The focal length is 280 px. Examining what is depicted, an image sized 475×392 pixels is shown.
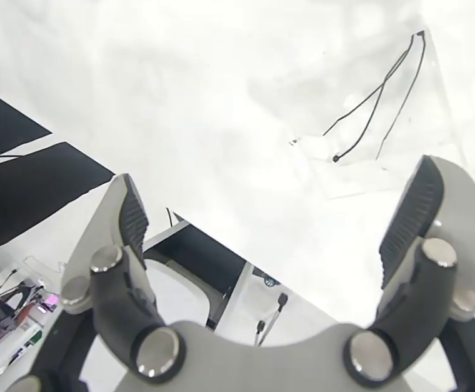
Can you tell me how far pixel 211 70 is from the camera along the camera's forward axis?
8.91 inches

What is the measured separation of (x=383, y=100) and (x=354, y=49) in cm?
4.1

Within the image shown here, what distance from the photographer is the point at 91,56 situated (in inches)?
11.03

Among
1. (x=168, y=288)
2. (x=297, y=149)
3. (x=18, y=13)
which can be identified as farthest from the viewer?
(x=168, y=288)

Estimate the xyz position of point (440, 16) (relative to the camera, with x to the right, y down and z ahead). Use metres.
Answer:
(0.116, -0.102, 0.134)

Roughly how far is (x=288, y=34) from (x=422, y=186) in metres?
0.15

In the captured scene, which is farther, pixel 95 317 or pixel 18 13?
pixel 18 13

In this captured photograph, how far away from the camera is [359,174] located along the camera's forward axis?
0.22m

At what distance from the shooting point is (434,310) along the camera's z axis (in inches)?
2.46

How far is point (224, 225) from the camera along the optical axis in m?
0.35

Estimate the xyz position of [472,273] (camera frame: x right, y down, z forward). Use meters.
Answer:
(0.060, 0.020, 0.068)

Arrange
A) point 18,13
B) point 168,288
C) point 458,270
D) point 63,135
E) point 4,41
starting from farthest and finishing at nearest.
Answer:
point 168,288 > point 63,135 > point 4,41 > point 18,13 > point 458,270

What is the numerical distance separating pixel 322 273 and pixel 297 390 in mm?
281

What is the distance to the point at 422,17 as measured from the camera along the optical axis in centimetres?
13.8

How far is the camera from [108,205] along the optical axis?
103mm

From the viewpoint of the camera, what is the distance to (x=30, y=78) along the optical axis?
1.148 ft

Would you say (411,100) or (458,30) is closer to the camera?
(458,30)

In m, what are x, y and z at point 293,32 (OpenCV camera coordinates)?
(0.039, -0.115, 0.177)

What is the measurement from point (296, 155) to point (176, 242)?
1.532ft

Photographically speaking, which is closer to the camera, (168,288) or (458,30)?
(458,30)

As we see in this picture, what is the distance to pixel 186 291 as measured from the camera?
466 mm

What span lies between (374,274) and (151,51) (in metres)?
0.31

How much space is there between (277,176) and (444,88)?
0.15 m
